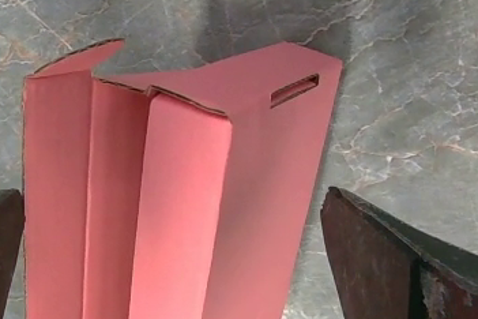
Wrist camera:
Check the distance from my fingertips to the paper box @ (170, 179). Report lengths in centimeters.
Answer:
About 1.2 centimeters straight-line.
